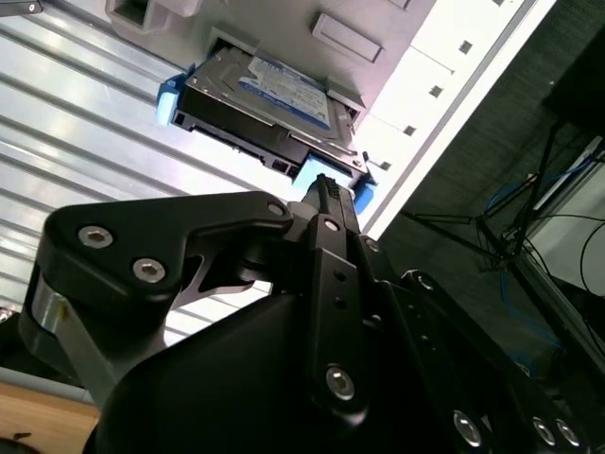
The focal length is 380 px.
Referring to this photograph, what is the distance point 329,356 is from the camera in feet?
0.231

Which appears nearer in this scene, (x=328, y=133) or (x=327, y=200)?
(x=327, y=200)

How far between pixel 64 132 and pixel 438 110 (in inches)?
13.42

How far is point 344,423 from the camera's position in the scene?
0.201ft

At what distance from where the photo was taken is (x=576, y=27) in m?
0.994

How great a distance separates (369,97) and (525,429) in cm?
28.4

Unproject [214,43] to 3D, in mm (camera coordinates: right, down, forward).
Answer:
(-62, -127, 263)

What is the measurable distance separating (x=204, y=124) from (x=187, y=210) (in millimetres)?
99

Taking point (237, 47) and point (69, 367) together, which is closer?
point (69, 367)

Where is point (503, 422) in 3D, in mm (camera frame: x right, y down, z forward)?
(47, 46, 86)

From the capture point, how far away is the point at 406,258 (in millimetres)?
1426

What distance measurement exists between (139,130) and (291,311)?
0.311 m

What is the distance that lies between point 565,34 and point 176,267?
4.251 feet

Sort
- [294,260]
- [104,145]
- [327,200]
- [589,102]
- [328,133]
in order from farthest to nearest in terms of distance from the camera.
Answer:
[589,102] > [104,145] > [328,133] > [327,200] > [294,260]

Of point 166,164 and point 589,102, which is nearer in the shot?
point 166,164

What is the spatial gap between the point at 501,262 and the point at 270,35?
0.963 m

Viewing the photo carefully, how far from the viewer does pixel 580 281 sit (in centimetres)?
132.4

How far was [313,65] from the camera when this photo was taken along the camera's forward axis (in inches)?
11.89

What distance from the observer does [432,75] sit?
1.036 feet

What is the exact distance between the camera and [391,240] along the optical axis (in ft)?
4.525

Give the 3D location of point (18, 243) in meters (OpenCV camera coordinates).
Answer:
(-0.310, 0.021, 0.406)

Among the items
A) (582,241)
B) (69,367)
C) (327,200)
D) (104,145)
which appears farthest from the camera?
(582,241)

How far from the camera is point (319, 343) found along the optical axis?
0.236ft
